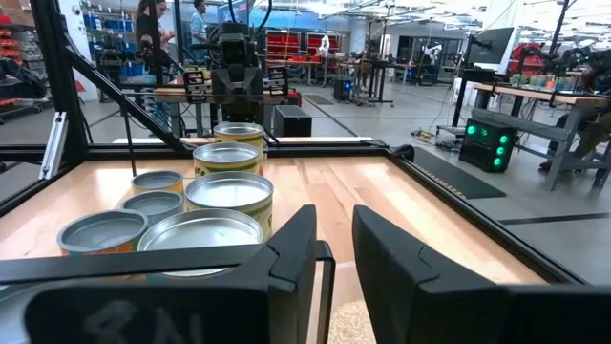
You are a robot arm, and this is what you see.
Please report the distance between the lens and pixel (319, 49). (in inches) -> Depth: 180.5 inches.
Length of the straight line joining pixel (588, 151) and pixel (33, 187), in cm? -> Somewhere around 415.6 centimetres.
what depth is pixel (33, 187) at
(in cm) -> The camera is 54.1 centimetres from pixel (33, 187).
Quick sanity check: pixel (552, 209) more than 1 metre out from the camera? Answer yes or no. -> yes
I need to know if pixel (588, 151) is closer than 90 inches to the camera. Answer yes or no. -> no
